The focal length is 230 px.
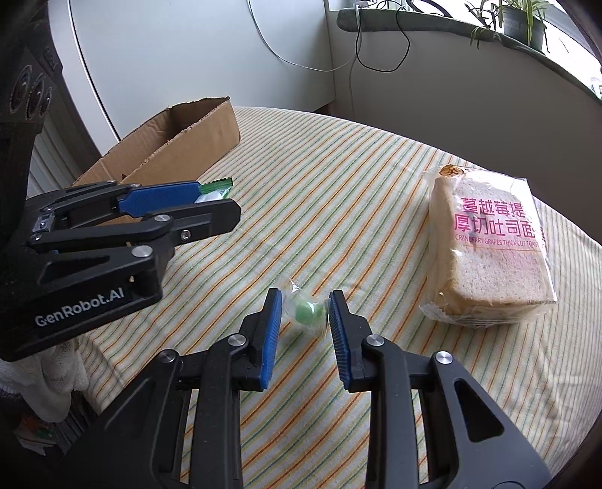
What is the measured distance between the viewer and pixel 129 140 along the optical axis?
0.257 m

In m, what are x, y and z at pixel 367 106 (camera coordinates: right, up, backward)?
(0.189, 0.381, -0.579)

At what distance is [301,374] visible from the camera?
4.23 inches

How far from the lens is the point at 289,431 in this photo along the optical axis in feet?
0.287

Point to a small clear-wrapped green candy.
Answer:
(306, 309)

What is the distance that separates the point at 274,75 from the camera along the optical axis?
0.438 metres

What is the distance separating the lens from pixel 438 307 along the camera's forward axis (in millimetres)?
99

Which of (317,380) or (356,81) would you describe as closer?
(317,380)

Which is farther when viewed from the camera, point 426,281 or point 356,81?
point 356,81

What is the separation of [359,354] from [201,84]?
0.460 meters

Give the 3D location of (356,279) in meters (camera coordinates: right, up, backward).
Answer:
(0.033, -0.026, -0.140)

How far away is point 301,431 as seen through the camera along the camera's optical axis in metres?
0.087

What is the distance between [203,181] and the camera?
0.230m

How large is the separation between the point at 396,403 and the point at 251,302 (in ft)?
0.352

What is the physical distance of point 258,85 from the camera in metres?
0.425

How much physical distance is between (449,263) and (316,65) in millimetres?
639

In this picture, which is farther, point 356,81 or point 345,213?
point 356,81

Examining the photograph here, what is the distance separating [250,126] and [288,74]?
0.294 meters
